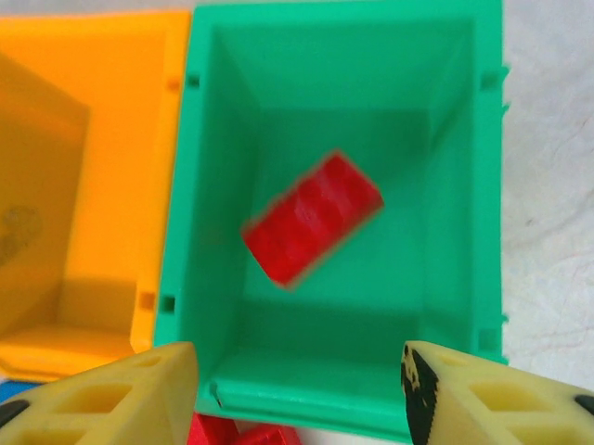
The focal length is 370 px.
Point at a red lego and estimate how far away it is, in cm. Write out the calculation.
Location: (335, 198)
Opposite edges: (259, 263), (362, 173)
Span in pixels = √((362 − 259)² + (263 − 173)²) = 137 px
Physical span ≈ 6.1 cm
Depth = focal length × physical span ÷ span in pixels = 370 × 6.1 ÷ 137 = 16.5 cm
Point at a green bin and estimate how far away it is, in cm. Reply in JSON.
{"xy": [391, 82], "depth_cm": 17.9}
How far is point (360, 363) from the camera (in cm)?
19.4
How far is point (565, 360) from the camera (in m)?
0.180
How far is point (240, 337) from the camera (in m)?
0.208
